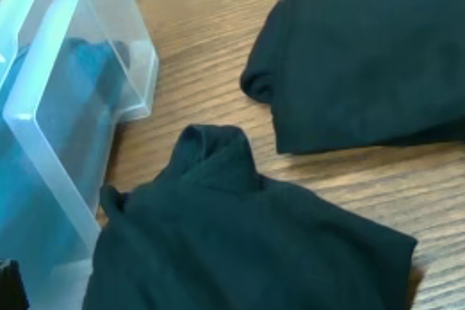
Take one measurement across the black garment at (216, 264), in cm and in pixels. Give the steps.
Actual size ≈ 12.2 cm
Edge pixels: (95, 264), (408, 264)
Size in the image = 408 − 95 = 313 px
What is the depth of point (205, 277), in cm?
21.2
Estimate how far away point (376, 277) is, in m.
0.219
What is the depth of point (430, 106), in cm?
27.1
